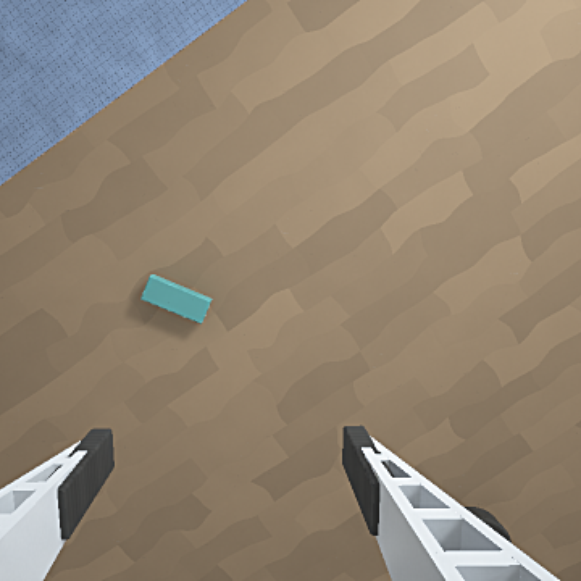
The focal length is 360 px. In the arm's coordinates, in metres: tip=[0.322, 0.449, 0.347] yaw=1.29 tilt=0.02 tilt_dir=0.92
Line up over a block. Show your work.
Block: at (176, 299)
Spot straight below the gripper: (241, 309)
Gap right in the picture ≈ -0.066 m
Gap up in the picture ≈ 0.015 m
Picture right, in the arm's axes = (cos(yaw), sin(yaw)) = (cos(1.29), sin(1.29)) = (0.277, 0.961)
Picture up, in the arm's axes = (-sin(yaw), cos(yaw)) = (-0.961, 0.277)
Move = gap right * picture right + gap up * picture up = -0.066 * (0.277, 0.961) + 0.015 * (-0.961, 0.277) = (-0.033, -0.059) m
Goal = tip + move = (0.322, 0.449) + (-0.033, -0.059) = (0.289, 0.390) m
Distance to move = sqrt((-0.033)^2 + (-0.059)^2) = 0.068 m
Lined up before the move (within 0.02 m)? 0.068 >= 0.02, so no
